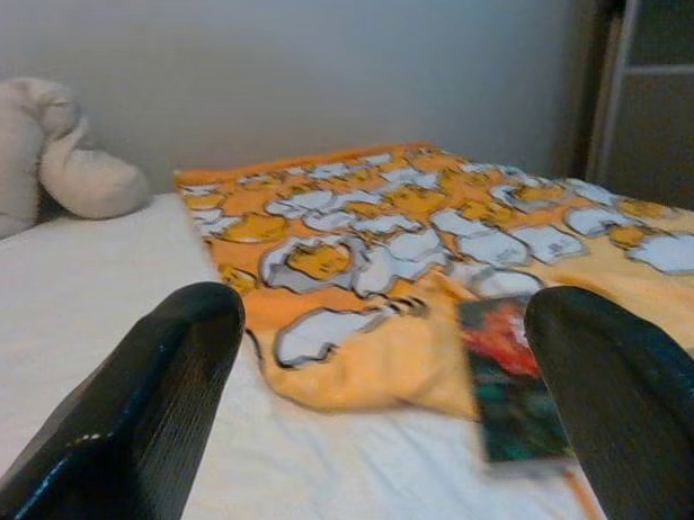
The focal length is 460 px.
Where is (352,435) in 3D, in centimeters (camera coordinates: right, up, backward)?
(0.4, -15.3, -39.7)

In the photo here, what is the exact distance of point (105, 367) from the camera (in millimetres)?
68

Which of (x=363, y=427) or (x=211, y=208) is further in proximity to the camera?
(x=211, y=208)

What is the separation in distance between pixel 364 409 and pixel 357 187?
70.5 centimetres

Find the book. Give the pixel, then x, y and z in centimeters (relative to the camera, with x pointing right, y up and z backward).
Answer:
(515, 392), at (14.7, -11.6, -39.7)

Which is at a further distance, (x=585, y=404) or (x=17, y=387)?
(x=17, y=387)

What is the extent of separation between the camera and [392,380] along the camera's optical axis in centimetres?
42.0

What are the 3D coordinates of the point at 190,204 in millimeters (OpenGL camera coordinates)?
(-345, 123, -1013)

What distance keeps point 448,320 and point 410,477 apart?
184 mm

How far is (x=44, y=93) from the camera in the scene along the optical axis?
928 millimetres

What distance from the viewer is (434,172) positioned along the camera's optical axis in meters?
1.107

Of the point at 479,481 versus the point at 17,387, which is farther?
the point at 17,387

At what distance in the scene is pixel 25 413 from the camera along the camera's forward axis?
457 millimetres

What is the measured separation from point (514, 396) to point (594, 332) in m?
0.350

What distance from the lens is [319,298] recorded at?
59.9 cm

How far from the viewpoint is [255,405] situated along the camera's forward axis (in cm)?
43.9

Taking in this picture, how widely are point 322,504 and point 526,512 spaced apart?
0.483ft

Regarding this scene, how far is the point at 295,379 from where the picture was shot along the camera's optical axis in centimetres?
44.8
